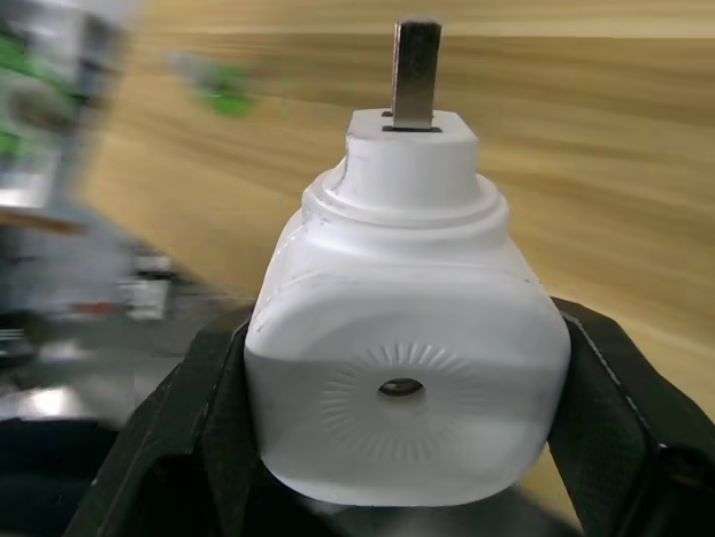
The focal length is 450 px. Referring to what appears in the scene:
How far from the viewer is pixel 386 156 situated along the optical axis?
0.222 ft

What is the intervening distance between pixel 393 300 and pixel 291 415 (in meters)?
0.028

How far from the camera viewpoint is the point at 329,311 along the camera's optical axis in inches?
2.66

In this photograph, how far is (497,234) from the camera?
0.075m

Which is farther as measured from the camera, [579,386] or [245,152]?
[245,152]

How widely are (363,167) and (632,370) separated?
5.0 cm

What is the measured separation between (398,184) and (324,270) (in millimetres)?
17

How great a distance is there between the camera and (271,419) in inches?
3.04

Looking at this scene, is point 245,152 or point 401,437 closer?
point 401,437

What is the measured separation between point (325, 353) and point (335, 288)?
1.1cm

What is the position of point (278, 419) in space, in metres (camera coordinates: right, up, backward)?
(-0.014, -0.026, -0.077)

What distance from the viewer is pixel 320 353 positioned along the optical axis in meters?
0.070

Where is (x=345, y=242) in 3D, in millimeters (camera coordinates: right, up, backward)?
(-2, 4, -72)

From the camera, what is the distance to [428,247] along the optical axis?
0.069m

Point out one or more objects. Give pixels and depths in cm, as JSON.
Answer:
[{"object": "metal prong", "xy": [416, 86], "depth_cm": 7.2}]

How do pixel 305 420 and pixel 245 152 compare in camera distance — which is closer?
pixel 305 420

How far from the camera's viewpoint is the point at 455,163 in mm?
69

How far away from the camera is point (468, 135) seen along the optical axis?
0.071m
